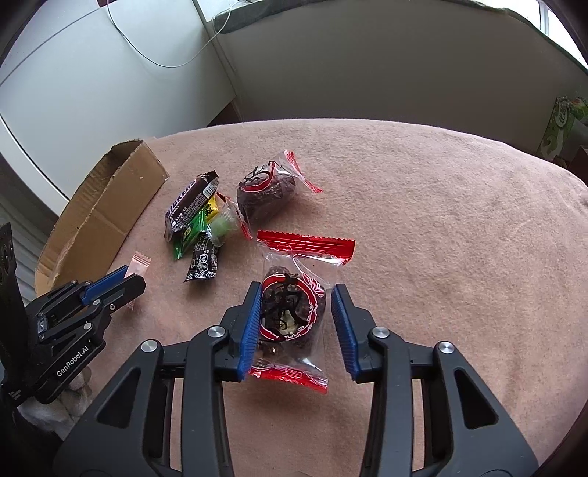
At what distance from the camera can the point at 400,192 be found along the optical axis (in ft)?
0.537

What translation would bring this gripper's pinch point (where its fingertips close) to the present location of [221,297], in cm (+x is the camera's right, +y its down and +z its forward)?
(-5.5, 1.1, 2.4)

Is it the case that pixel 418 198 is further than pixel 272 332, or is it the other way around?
pixel 418 198

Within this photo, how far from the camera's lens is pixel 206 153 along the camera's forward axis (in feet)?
0.859

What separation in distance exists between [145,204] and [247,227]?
0.172 metres

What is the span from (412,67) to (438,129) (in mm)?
431

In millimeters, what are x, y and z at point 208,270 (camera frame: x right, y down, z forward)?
(-65, 29, 160)

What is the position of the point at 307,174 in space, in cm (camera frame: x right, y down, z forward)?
(1.0, -5.1, 19.6)

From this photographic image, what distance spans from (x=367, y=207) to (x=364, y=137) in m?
0.089

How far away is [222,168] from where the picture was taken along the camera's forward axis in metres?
0.235

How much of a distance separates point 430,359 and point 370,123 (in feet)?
0.751

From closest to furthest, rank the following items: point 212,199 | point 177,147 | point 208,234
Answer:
1. point 208,234
2. point 212,199
3. point 177,147

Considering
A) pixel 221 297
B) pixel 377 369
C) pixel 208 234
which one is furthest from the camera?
pixel 208 234

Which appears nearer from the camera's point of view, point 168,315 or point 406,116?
point 168,315

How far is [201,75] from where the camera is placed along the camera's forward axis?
530 millimetres

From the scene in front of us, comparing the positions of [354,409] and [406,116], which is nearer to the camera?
[354,409]

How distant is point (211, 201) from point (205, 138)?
0.144m

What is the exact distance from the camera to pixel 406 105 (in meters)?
0.530

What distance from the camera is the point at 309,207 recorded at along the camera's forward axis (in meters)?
0.177

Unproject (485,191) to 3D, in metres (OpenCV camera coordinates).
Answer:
(0.164, -0.035, 0.142)

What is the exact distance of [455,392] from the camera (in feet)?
0.138

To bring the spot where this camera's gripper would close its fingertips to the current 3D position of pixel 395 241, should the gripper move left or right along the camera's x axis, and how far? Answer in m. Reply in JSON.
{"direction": "right", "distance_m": 0.067}

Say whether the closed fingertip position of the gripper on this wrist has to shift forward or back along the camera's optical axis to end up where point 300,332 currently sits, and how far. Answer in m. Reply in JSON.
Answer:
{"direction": "back", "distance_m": 0.031}

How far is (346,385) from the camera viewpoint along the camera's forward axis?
10.4 centimetres

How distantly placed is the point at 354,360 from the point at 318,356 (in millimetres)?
43

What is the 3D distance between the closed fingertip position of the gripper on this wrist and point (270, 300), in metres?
0.028

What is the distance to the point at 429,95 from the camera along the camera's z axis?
0.472 metres
